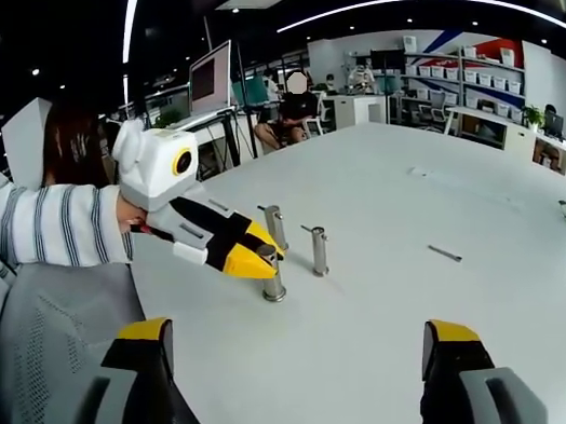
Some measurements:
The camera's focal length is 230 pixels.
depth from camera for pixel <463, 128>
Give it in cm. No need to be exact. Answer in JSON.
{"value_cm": 350}
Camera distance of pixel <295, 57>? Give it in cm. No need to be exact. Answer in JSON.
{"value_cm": 522}
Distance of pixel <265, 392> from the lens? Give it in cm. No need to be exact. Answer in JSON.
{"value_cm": 15}
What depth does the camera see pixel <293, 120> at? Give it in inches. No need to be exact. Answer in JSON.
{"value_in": 91}
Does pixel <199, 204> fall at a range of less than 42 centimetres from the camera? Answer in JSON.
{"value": true}
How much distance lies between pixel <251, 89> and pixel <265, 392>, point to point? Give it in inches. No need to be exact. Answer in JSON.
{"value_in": 80}
